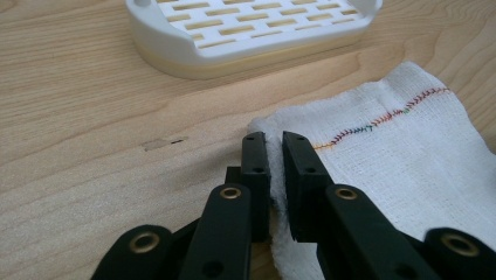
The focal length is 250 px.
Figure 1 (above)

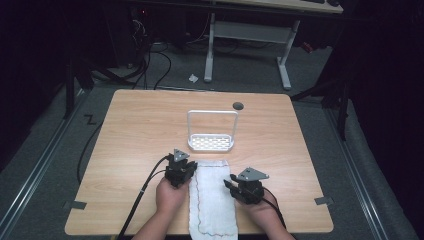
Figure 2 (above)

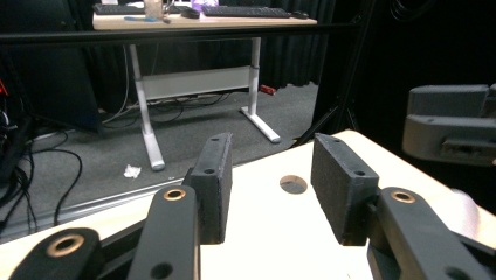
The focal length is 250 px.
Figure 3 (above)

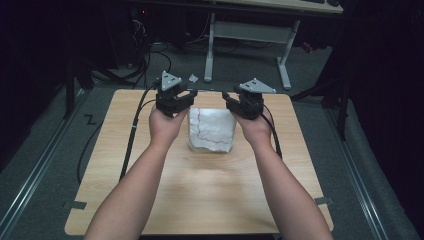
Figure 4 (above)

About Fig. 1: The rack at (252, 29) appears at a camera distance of 0.147 meters.
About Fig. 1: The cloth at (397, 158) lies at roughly 0.108 meters from the camera.
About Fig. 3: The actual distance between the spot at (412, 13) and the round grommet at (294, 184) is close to 1.176 meters.
